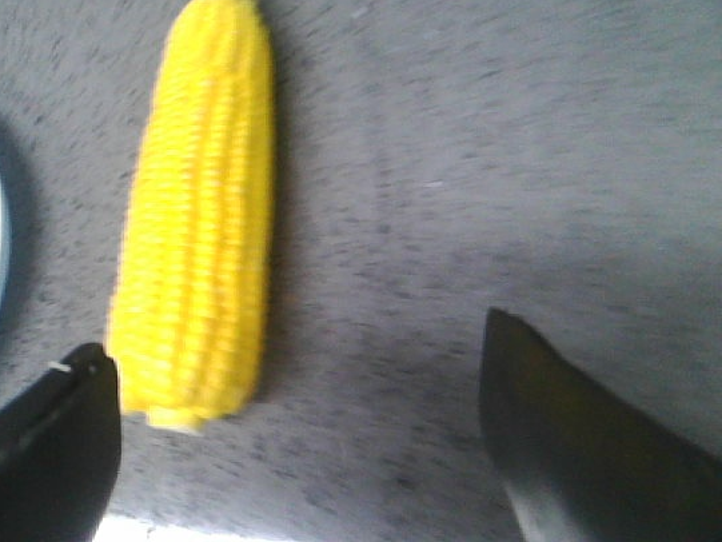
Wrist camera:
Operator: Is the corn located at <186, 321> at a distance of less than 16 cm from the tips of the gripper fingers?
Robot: Yes.
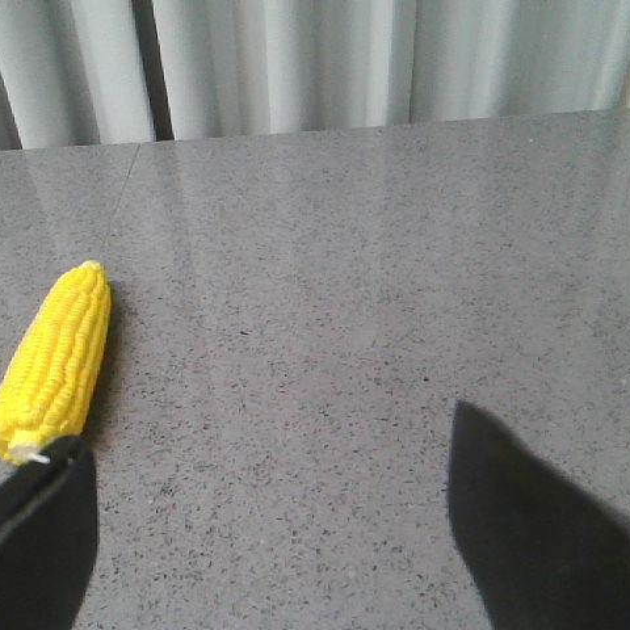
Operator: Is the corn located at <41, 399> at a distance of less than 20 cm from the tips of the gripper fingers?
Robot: No.
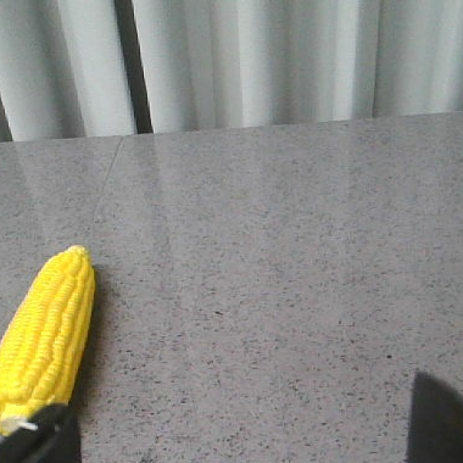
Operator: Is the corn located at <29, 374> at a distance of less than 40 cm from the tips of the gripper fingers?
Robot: Yes.
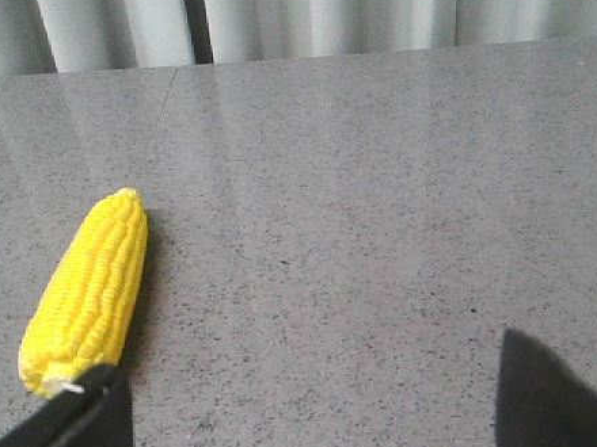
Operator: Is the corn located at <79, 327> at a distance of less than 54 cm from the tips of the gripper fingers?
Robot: Yes.
